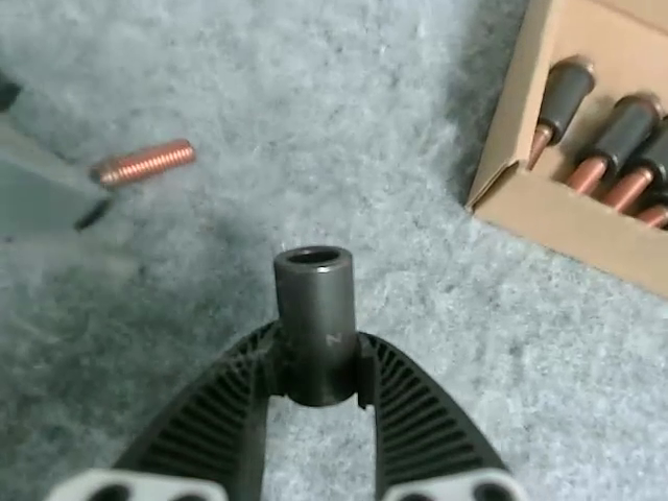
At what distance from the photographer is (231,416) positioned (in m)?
0.090

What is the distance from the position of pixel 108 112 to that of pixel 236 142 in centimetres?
4.8

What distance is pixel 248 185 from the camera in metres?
0.178

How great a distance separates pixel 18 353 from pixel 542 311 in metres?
0.181

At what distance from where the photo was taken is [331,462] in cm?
15.0

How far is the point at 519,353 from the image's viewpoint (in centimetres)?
17.5

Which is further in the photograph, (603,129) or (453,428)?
(603,129)

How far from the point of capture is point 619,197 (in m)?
0.194

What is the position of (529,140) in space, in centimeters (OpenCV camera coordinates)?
(6.2, -3.7, 16.0)

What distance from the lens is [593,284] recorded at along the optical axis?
0.631 feet

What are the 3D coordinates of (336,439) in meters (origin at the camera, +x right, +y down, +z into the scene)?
(-0.003, 0.061, 0.153)

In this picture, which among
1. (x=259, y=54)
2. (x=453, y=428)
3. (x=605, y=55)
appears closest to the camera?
(x=453, y=428)

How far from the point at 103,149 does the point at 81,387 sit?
0.273ft

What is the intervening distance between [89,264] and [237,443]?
102mm

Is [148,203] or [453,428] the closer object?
[453,428]

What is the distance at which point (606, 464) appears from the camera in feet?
0.547

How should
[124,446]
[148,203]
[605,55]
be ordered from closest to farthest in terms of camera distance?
[124,446]
[148,203]
[605,55]

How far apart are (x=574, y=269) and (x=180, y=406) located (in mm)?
163

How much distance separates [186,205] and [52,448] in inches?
3.38

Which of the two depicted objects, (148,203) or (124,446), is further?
(148,203)

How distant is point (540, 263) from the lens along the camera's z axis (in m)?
0.191

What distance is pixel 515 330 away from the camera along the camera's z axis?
0.178 meters

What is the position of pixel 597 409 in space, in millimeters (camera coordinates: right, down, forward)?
(92, 58, 173)
